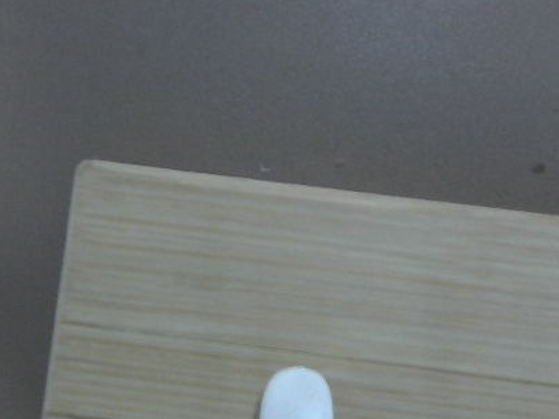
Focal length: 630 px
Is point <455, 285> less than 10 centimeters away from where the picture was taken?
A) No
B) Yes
A
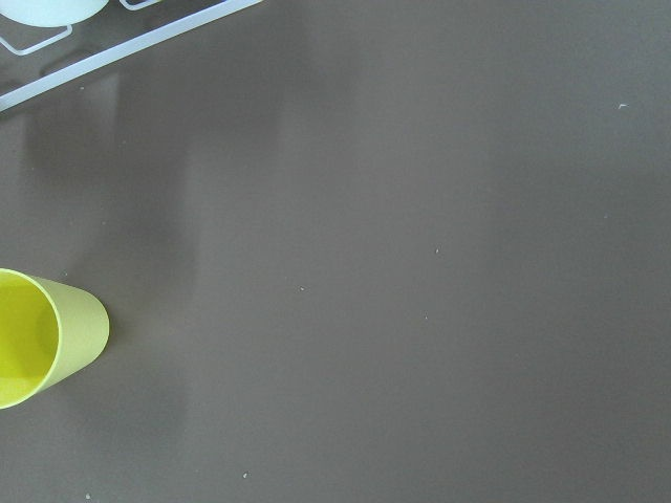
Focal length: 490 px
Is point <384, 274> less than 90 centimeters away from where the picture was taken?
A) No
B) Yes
B
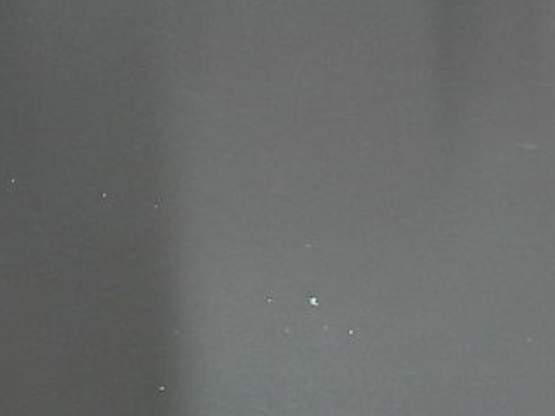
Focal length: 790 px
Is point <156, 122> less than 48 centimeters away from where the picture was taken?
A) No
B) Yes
B
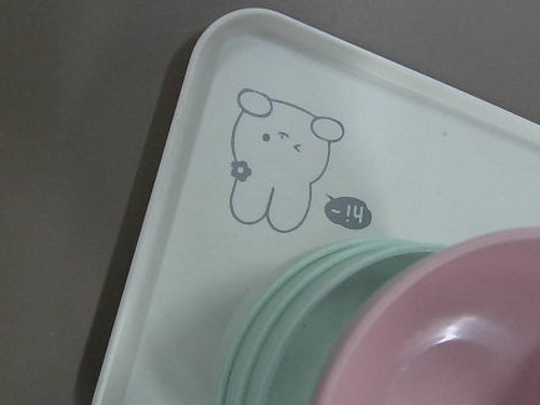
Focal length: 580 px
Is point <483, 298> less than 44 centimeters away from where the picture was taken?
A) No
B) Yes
B
